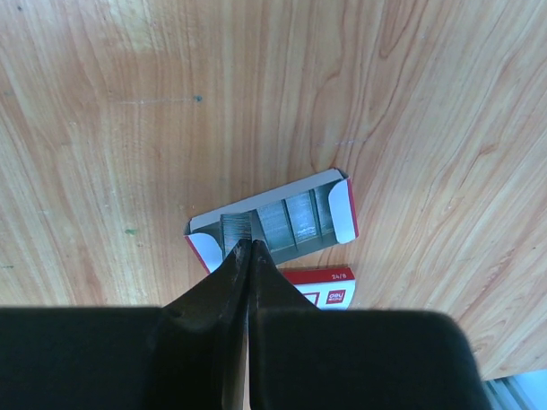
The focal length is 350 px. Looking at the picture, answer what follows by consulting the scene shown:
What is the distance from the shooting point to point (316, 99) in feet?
0.418

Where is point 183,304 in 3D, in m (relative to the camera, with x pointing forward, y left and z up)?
(0.079, 0.021, -0.023)

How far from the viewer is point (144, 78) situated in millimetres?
109

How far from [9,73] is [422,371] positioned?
126 millimetres

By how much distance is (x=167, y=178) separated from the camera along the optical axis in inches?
5.32

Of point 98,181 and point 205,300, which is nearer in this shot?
point 205,300

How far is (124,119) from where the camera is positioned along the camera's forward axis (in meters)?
0.117

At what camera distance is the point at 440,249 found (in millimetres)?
207

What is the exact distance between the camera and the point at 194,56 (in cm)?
10.9

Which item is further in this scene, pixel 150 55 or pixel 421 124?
pixel 421 124

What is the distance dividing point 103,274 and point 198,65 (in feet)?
0.354

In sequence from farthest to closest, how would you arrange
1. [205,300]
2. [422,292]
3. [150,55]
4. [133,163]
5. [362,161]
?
1. [422,292]
2. [362,161]
3. [133,163]
4. [150,55]
5. [205,300]

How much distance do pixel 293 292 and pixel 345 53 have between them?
0.270ft

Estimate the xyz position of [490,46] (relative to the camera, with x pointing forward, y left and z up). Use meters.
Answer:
(0.129, -0.080, 0.059)

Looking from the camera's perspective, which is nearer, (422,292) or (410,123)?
(410,123)

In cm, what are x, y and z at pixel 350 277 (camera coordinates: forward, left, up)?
(19.0, -4.1, -3.9)

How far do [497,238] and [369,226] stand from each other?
0.093 meters

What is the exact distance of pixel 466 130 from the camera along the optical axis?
0.152 metres

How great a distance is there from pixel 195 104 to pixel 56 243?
0.085 meters

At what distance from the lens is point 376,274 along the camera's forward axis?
0.210 meters

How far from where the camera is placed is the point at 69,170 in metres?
0.124

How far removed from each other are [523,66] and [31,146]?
0.185 meters

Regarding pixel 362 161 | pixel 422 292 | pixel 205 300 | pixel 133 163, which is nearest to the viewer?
pixel 205 300
